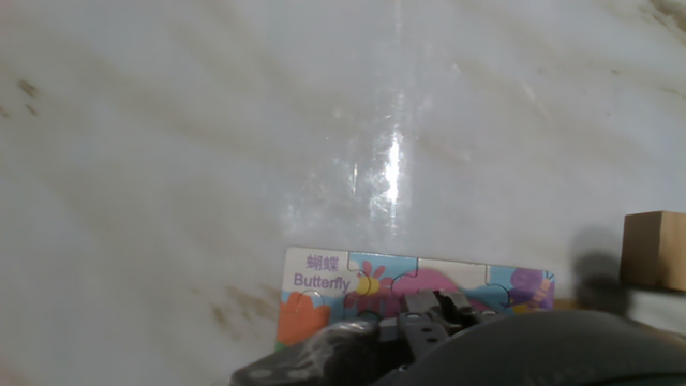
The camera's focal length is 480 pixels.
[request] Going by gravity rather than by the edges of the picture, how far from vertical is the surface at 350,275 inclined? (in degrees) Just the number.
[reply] 88
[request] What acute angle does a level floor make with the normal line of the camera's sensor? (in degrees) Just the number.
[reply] 84
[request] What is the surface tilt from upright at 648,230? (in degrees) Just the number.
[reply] 2
